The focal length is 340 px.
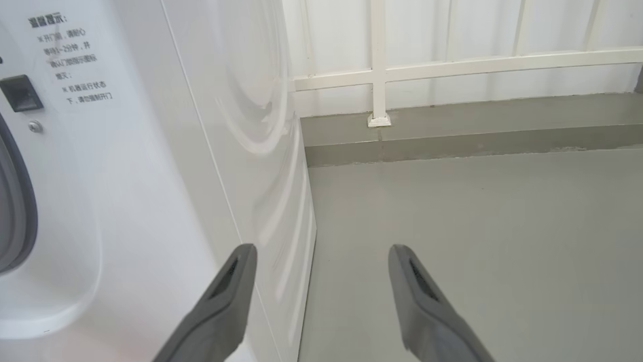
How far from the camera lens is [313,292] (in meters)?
0.614

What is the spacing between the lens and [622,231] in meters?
0.651

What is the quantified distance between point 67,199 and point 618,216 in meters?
0.921

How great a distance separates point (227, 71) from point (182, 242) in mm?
151

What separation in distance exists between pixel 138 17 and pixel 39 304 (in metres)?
0.331

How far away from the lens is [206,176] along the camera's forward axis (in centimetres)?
24.6

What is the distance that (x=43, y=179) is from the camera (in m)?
0.243

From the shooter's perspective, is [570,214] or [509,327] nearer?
[509,327]

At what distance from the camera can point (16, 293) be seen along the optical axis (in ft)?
1.069

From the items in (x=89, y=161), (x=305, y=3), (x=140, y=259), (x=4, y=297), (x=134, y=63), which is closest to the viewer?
(x=134, y=63)

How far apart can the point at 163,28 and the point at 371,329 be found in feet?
1.667

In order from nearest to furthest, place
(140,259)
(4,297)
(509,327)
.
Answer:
(140,259) → (4,297) → (509,327)

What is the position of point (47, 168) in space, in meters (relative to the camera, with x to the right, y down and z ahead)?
(-0.200, -0.009, 0.236)

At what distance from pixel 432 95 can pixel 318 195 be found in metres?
0.552

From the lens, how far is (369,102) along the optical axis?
1.091 m

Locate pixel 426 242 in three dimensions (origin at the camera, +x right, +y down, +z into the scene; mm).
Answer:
(218, 130, 694)

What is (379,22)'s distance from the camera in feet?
2.976

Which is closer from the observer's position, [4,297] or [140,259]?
[140,259]

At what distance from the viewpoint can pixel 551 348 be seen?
47.3 centimetres

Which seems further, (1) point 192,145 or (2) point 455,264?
(2) point 455,264

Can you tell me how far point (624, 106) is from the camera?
98.1 cm

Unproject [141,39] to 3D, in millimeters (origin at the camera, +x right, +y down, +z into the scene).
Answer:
(-98, -77, 182)

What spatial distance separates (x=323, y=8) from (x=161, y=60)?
2.828 feet
